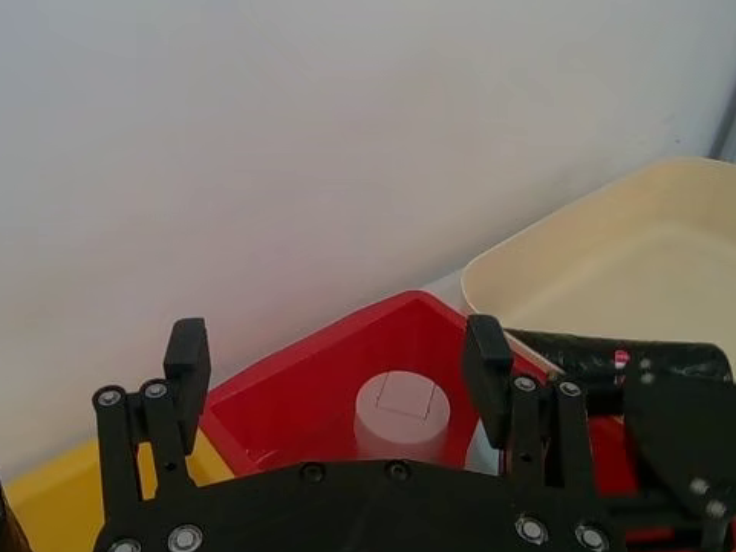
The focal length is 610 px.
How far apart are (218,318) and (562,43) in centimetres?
37.3

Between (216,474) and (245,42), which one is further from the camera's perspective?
(245,42)

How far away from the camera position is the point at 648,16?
0.592 m

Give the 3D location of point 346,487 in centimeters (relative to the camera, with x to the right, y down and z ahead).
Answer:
(-0.4, 3.8, 10.9)

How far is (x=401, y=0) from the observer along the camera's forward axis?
0.402m

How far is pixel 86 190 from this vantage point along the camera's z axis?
32.6 centimetres

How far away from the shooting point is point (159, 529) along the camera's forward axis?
100 millimetres

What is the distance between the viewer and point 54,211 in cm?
31.9

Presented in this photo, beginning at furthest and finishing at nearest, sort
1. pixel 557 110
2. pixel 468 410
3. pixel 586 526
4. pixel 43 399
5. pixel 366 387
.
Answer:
pixel 557 110 → pixel 468 410 → pixel 43 399 → pixel 366 387 → pixel 586 526

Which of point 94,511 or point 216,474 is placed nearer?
point 216,474

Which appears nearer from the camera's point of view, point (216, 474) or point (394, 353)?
point (216, 474)

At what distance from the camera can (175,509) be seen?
104 millimetres

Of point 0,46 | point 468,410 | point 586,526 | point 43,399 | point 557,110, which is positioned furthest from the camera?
point 557,110

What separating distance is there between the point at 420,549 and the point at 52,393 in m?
0.346

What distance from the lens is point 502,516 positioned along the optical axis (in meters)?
0.104

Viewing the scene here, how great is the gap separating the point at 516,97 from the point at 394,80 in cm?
14.6

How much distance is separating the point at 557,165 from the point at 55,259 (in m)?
0.477

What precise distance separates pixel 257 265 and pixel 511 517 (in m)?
0.346

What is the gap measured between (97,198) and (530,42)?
364mm

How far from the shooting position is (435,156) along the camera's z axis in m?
0.496

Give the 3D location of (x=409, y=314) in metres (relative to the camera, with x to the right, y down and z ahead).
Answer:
(0.028, 0.026, 0.417)

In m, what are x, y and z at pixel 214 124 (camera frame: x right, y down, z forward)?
(-0.092, -0.090, 0.357)

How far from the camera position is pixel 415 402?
323 millimetres
